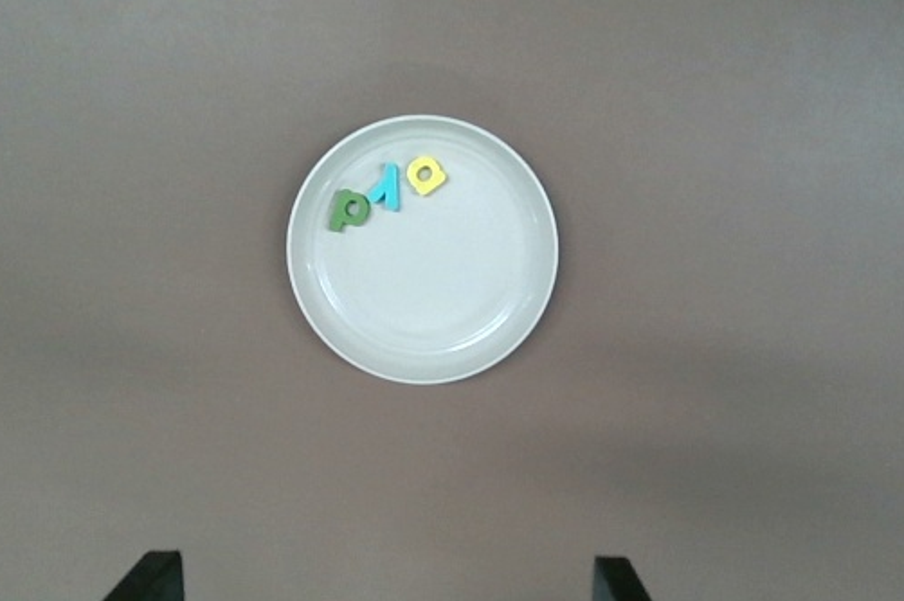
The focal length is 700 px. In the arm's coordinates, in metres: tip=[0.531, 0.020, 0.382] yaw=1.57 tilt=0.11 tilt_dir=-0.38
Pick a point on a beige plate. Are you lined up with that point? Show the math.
Beige plate: at (438, 306)
Spot straight below the gripper: (441, 287)
Error right in the image ≈ -0.002 m
Error up in the image ≈ -0.015 m
Image right, in the arm's axes = (cos(yaw), sin(yaw)) = (cos(1.57), sin(1.57)) = (0.001, 1.000)
Image up, in the arm's axes = (-sin(yaw), cos(yaw)) = (-1.000, 0.001)
Move = error right × image right + error up × image up = -0.002 × (0.001, 1.000) + (-0.015) × (-1.000, 0.001) = (0.015, -0.002) m
Goal = tip + move = (0.531, 0.020) + (0.015, -0.002) = (0.546, 0.018) m
Length of the move = √(0.015² + (-0.002)²) = 0.015 m
Lined up (within 0.02 m)? 0.015 < 0.02, so yes
